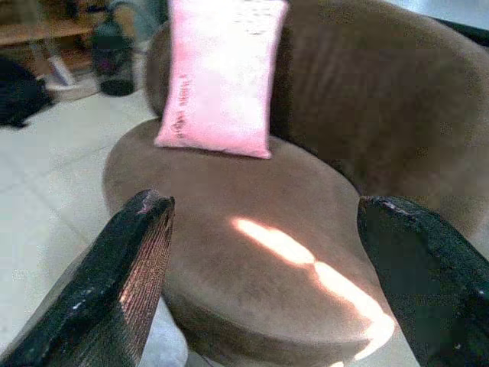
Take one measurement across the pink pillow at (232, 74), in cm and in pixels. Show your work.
Actual size ≈ 23.1 cm
Edges: (171, 67), (271, 79)
Size in the image = √((271 - 171)² + (79 - 67)²) = 101 px
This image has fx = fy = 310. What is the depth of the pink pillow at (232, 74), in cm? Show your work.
Distance = focal length · actual size / size in the image = 310 · 23.1 / 101 = 70.9 cm
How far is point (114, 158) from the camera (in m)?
0.725
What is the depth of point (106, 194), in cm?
65.7
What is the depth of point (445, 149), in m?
0.497
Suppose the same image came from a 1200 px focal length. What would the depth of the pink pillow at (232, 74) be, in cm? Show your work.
Distance = focal length · actual size / size in the image = 1200 · 23.1 / 101 = 274.5 cm
